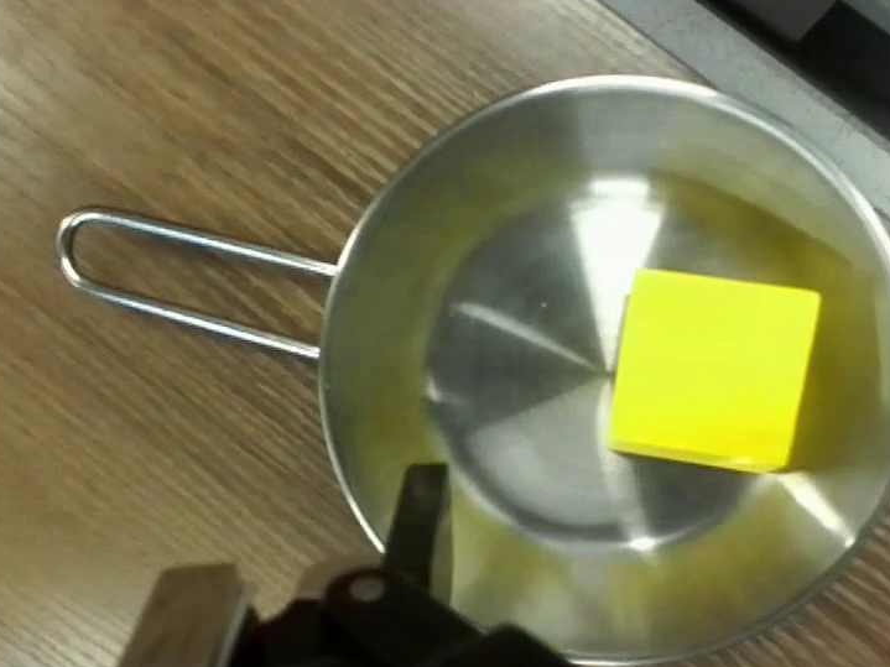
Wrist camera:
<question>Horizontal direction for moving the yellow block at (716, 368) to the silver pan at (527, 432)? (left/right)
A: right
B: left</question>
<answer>B</answer>
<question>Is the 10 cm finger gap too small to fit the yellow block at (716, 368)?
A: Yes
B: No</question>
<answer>B</answer>
